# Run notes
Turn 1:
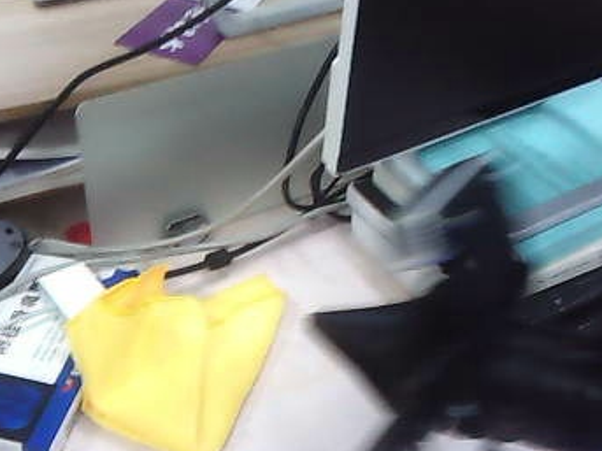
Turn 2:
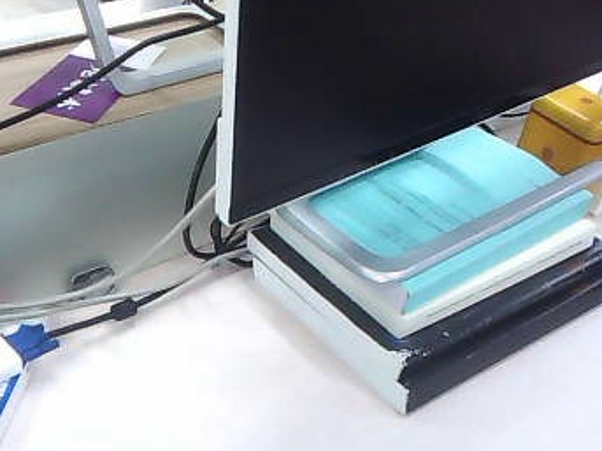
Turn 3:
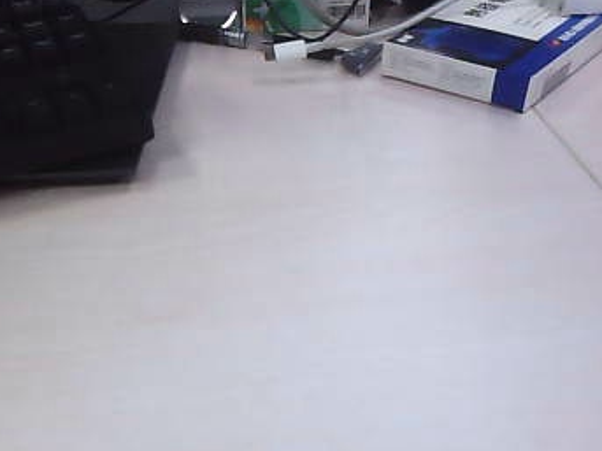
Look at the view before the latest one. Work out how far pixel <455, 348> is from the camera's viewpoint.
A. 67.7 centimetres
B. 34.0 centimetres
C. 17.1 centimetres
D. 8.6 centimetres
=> A.
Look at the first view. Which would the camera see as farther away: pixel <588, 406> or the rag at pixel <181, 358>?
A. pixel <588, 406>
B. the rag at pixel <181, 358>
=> B.
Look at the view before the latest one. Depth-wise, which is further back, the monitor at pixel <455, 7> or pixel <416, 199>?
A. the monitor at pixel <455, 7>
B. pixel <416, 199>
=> B.
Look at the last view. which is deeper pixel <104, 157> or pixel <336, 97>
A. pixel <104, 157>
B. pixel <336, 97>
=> B.
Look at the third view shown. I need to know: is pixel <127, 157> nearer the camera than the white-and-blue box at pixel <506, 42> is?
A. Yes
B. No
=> A.
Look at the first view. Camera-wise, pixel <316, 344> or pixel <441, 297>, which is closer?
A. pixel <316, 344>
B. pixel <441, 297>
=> B.
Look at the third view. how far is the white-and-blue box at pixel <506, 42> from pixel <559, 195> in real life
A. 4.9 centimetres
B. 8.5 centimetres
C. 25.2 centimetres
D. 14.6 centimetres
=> D.
